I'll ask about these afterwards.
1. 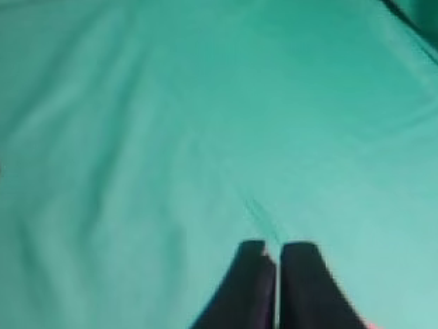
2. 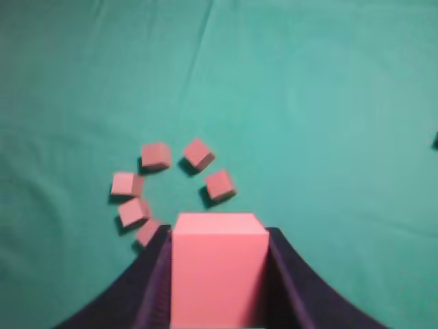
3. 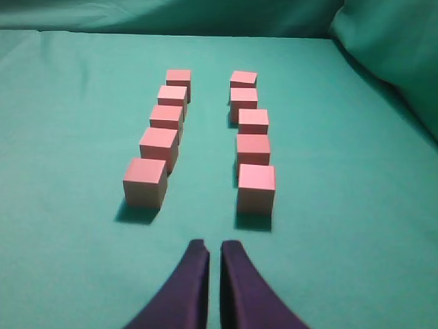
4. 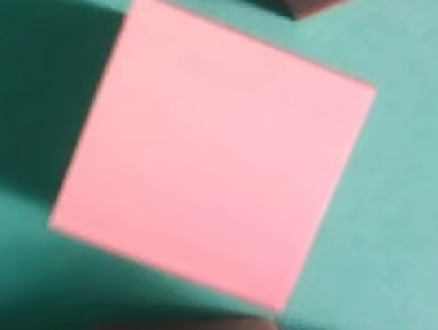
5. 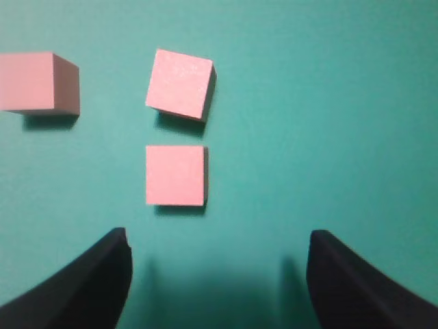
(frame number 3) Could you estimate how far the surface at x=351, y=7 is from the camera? 60cm, roughly.
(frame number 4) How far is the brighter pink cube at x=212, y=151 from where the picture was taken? Depth: 9cm.
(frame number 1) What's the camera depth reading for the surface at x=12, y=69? That's 88cm.
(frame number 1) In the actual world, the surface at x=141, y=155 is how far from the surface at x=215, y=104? Roughly 12cm in a straight line.
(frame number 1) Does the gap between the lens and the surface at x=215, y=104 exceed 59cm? Yes.
